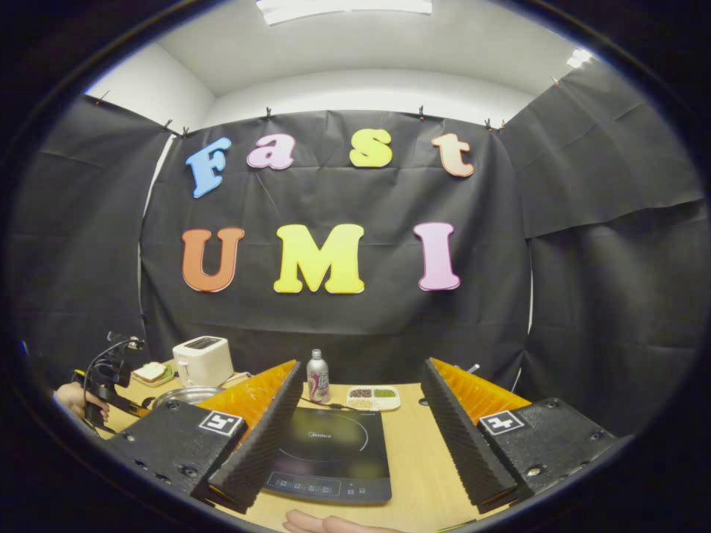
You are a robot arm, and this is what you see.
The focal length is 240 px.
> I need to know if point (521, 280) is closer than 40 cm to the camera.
No.
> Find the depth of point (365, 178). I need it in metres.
Approx. 1.008 m.
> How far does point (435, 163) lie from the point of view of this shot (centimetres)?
Approx. 101.4 cm.
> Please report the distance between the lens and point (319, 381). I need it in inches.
Approx. 23.8 in.
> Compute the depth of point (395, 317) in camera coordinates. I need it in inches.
Approx. 35.3 in.
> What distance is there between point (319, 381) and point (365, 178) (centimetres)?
Approx. 92.8 cm.
